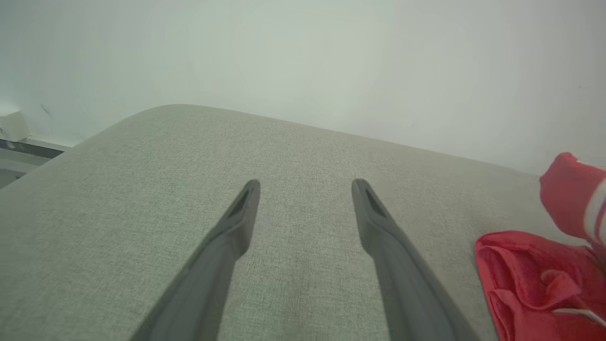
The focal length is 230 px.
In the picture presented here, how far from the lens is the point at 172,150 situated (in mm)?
305

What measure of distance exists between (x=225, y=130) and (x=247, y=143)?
2.40 inches

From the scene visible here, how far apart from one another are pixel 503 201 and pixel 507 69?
412 millimetres

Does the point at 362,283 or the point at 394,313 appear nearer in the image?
the point at 394,313

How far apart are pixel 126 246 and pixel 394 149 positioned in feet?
1.34

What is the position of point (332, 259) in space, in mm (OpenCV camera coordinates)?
(25, 71, 205)

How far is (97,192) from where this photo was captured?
228mm

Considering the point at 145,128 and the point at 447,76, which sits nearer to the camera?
the point at 145,128

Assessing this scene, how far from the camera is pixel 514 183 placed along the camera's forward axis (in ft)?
1.31

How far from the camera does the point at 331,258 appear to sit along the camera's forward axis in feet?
0.68

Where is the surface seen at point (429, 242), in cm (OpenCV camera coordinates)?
(13.1, 6.5, 23.8)

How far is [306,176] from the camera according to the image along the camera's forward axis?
291 millimetres

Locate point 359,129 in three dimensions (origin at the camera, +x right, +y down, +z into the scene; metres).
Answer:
(0.152, -0.140, 0.631)

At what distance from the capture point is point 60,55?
555 mm

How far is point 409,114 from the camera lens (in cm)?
60.4

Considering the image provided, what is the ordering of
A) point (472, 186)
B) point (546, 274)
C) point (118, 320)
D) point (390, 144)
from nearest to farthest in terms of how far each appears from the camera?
point (118, 320)
point (546, 274)
point (472, 186)
point (390, 144)

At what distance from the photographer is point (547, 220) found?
312 millimetres

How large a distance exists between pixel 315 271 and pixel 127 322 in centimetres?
13.7

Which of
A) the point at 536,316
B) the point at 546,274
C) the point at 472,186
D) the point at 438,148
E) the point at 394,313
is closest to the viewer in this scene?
the point at 394,313

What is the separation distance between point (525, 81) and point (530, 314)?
0.63 meters

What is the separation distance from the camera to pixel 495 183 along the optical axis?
38.4 centimetres

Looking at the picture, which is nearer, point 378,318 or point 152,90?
point 378,318

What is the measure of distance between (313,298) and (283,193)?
116mm
